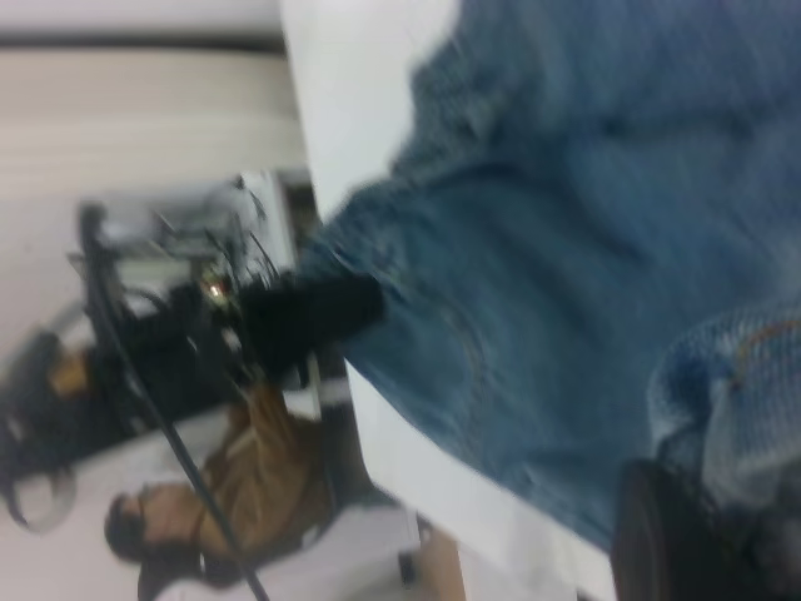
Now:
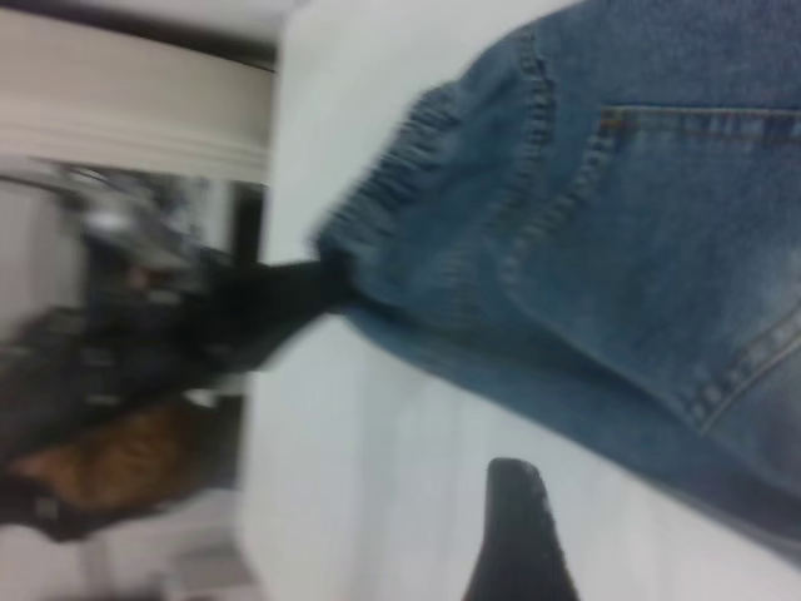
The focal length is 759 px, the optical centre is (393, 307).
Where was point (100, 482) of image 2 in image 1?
[241, 522]
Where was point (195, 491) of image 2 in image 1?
[329, 511]
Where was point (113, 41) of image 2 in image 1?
[147, 71]
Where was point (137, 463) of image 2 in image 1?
[269, 495]
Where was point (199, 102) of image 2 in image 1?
[231, 103]
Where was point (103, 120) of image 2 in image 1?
[155, 138]
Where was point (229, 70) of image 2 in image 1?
[250, 71]
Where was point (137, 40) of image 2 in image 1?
[166, 65]
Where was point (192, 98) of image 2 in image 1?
[224, 101]
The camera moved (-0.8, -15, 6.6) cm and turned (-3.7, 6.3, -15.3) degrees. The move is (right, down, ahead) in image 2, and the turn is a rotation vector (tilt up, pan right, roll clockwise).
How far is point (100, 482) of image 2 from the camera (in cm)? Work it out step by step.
In image 1: (241, 522)
Lens distortion: small
Without the rotation = (241, 522) rotated by (3.7, -6.3, 15.3) degrees = (109, 417)
Disparity in y = 417 − 482 = -65 px
Pixels from centre = 417 − 307 = 110 px
Depth = (focal length × move down − pixels from centre × move ahead) ÷ disparity = (759 × (-15) − 110 × 6.6) ÷ (-65) = (-11385 − 726) ÷ (-65) = -12111 ÷ (-65) = 186.3 cm
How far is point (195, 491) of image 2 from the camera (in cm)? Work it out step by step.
In image 1: (329, 511)
Lens distortion: small
Without the rotation = (329, 511) rotated by (3.7, -6.3, 15.3) degrees = (201, 428)
Disparity in y = 428 − 491 = -63 px
Pixels from centre = 428 − 307 = 121 px
Depth = (focal length × move down − pixels from centre × move ahead) ÷ disparity = (759 × (-15) − 121 × 6.6) ÷ (-63) = (-11385 − 798.6) ÷ (-63) = -12183.6 ÷ (-63) = 193.4 cm
